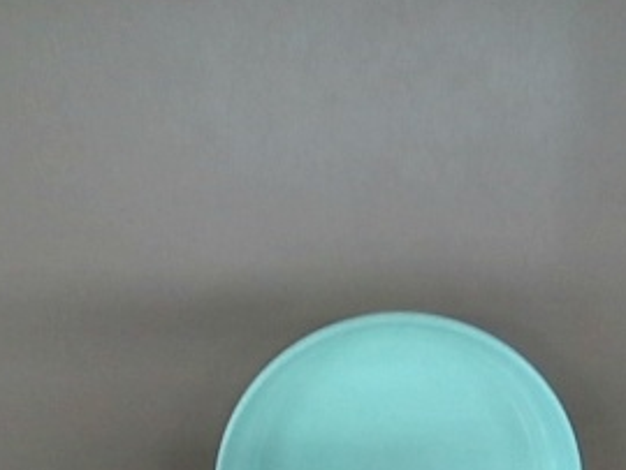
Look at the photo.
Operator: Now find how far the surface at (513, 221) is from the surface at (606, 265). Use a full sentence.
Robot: distance from the surface at (606, 265) to the surface at (513, 221) is roughly 5.6cm
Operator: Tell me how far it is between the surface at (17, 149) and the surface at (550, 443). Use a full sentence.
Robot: The Euclidean distance from the surface at (17, 149) to the surface at (550, 443) measures 32.7cm.
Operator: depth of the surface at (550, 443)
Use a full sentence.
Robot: From the lens, the surface at (550, 443) is about 47.3cm away.
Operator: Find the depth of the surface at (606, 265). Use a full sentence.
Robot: The image puts the surface at (606, 265) at a depth of 48.6cm.
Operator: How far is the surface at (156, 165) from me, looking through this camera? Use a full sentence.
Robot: The depth of the surface at (156, 165) is 48.9cm.
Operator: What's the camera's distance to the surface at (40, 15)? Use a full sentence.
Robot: The surface at (40, 15) lies at roughly 48.6cm from the camera.
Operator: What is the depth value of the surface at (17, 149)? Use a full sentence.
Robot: The surface at (17, 149) sits 49.0cm from the camera.
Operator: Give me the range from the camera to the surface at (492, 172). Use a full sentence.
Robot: The surface at (492, 172) sits 48.5cm from the camera.
